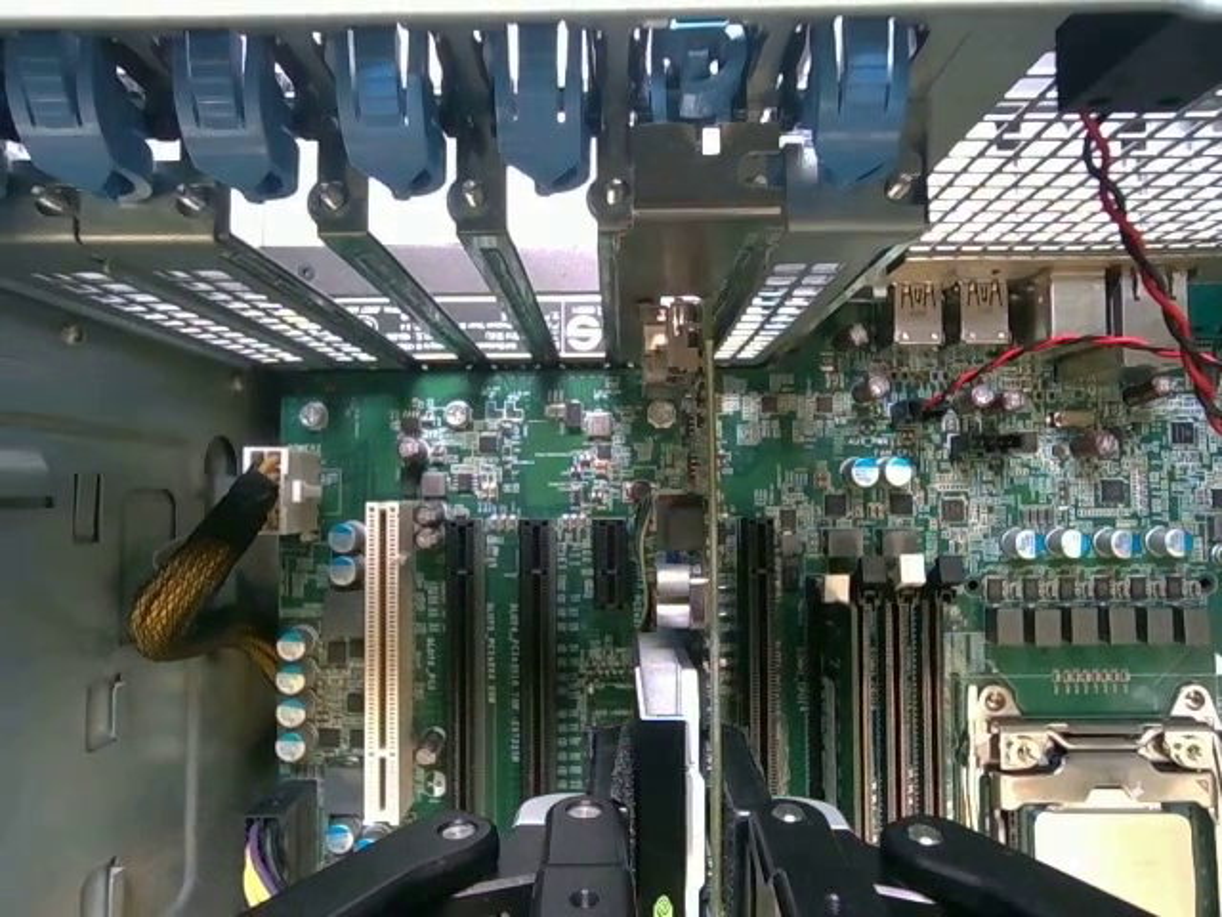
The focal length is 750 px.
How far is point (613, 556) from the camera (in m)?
0.210
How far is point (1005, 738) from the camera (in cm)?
20.7
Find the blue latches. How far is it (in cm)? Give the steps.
Position in the image: (543, 94)
Opposite edges: (495, 111), (587, 107)
Size in the image = √((587 − 495)² + (111 − 107)²) = 92 px
Actual size ≈ 1.2 cm
Distance = focal length × actual size ÷ size in the image = 750 × 1.2 ÷ 92 = 9.8 cm
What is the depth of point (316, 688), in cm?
21.2
